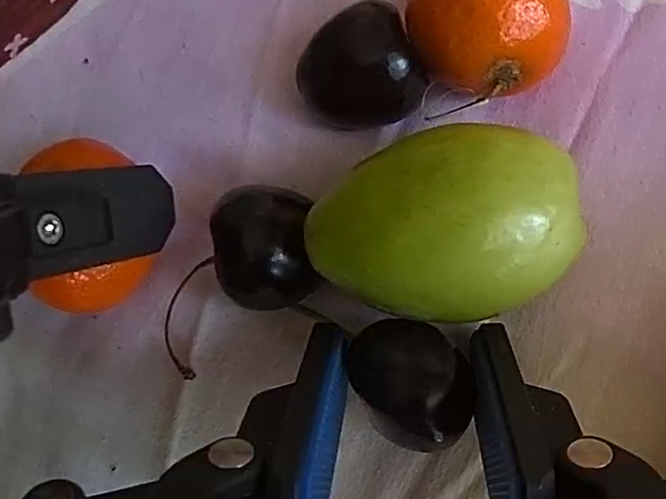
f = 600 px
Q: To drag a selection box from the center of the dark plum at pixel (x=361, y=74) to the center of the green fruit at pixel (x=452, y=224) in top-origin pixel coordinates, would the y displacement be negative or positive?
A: positive
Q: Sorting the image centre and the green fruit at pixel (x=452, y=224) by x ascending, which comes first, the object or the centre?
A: the centre
